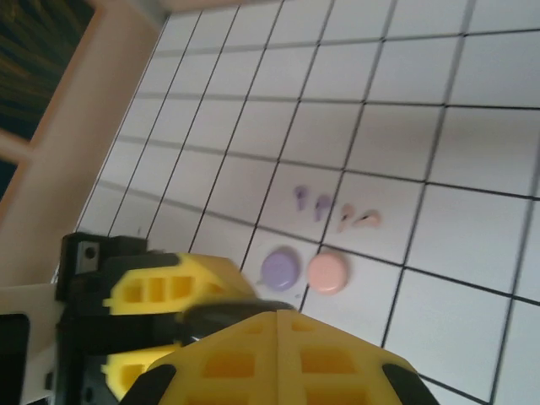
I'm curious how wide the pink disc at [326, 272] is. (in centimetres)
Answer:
4.7 cm.
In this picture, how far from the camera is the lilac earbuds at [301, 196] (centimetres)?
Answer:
44.9 cm.
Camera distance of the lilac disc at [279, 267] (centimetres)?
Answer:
41.2 cm.
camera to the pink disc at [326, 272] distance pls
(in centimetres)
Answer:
38.3 cm.
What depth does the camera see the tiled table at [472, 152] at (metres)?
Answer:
0.367 m.
